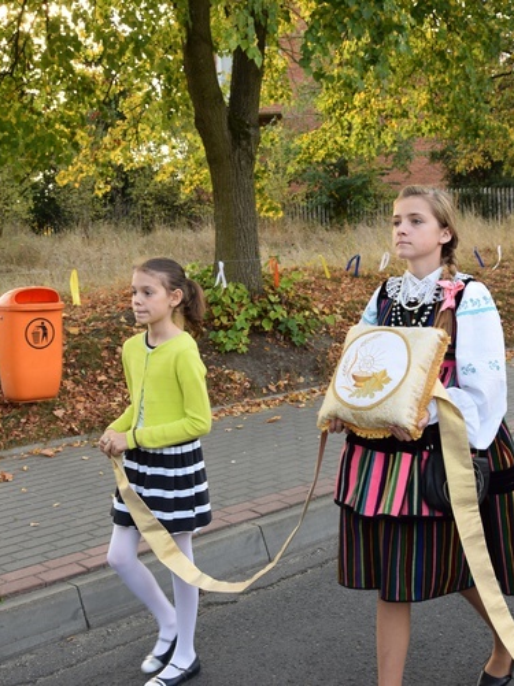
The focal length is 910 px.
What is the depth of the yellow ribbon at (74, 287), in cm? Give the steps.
Edge pixels: (73, 269), (76, 306)
Real span ≈ 40.1 cm
Apparent span = √((76 - 73)² + (306 - 269)²) = 37 px
Depth = focal length · real span / apparent span = 910 · 40.1 / 37 = 986.2 cm
